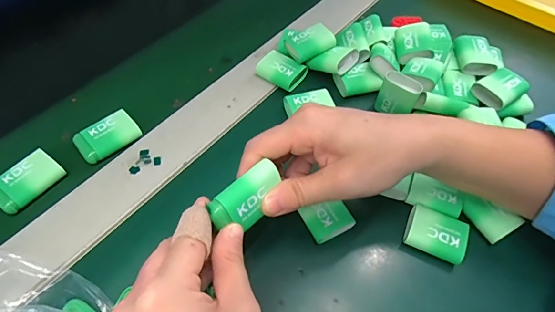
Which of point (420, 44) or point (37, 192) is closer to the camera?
point (37, 192)

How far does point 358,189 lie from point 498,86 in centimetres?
21.6

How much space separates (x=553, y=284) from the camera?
276 millimetres

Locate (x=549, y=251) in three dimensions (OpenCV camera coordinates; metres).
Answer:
(0.204, 0.072, 0.283)

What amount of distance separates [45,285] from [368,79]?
31.7 centimetres

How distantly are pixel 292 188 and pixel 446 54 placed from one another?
252 mm

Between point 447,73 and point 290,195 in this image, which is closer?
point 290,195

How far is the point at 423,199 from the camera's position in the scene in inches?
11.95

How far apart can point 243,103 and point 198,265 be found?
208 millimetres

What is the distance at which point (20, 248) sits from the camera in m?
0.274

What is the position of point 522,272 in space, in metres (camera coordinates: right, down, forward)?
(0.183, 0.087, 0.284)

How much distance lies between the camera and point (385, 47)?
1.282 feet

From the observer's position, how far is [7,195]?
0.958 ft

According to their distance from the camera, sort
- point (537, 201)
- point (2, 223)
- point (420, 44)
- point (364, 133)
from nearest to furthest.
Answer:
point (364, 133) < point (537, 201) < point (2, 223) < point (420, 44)

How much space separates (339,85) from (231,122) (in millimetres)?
114

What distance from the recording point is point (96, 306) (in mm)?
256

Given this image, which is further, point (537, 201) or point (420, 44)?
point (420, 44)

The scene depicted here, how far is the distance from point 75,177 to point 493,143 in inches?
12.63

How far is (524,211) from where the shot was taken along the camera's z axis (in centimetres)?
28.1

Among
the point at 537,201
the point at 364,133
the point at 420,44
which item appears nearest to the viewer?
the point at 364,133

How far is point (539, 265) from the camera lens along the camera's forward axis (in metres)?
0.283

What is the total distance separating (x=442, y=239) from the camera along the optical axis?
0.931 ft

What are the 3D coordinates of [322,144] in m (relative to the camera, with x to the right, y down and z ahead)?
(0.028, -0.007, 0.233)
